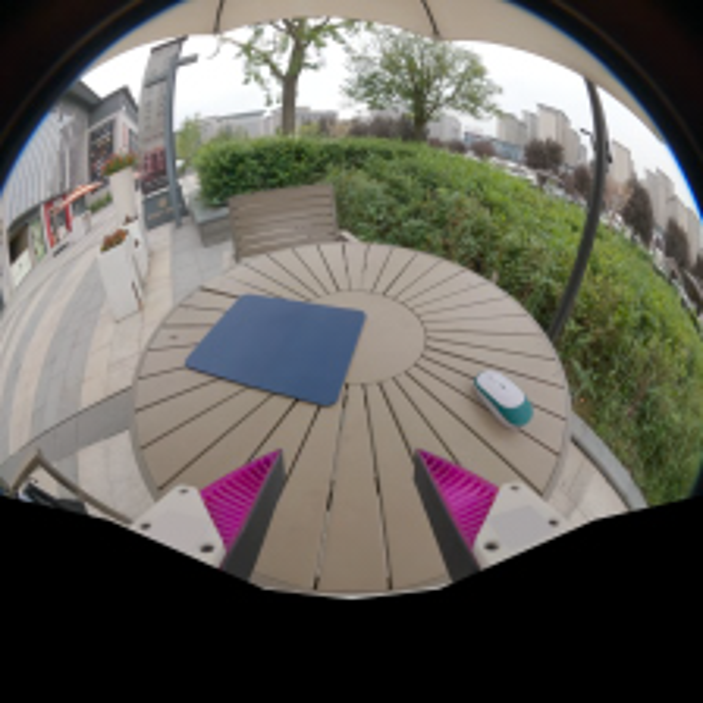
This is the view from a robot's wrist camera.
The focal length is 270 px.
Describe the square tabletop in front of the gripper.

The tabletop is actually round, with slats radiating out from its centre.

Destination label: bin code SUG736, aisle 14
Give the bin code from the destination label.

SUG736

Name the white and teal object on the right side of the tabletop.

It is a computer mouse.

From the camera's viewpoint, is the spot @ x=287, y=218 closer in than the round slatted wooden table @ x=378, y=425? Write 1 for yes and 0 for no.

0

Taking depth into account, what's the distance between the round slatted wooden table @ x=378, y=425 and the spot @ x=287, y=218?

101.8 centimeters.

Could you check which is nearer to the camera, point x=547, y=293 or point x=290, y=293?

Point x=290, y=293.

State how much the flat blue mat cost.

The photo can't show what the blue mat cost, so I can't tell.

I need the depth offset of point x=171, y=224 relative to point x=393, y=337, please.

299.7 centimeters.

